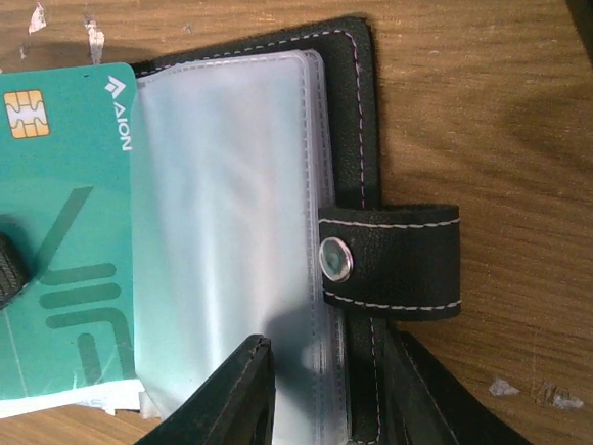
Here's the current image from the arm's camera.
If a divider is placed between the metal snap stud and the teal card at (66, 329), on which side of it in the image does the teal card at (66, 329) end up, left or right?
Left.
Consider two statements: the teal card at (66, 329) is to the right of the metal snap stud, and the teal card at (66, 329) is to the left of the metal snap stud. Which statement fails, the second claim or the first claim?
The first claim.
